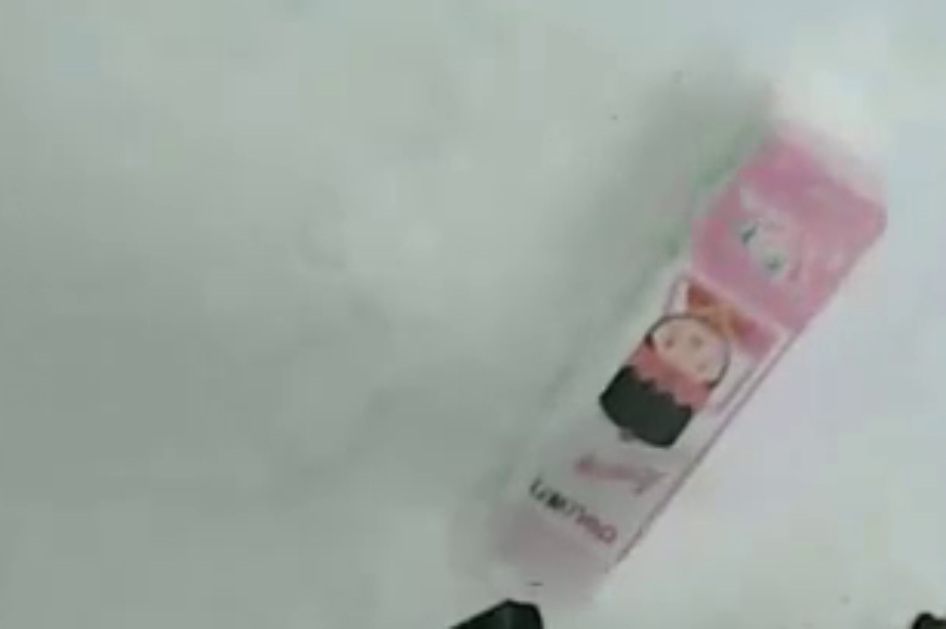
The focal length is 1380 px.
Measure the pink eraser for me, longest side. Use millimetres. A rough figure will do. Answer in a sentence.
The object referred to as the pink eraser is roughly 70 millimetres long.
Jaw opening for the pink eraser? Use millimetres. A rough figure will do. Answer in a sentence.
To fit around the pink eraser, the fingers should spread 17 millimetres.
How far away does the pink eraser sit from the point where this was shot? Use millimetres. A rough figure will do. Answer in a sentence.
Seen from the camera, the pink eraser lies at a depth of 165 millimetres.
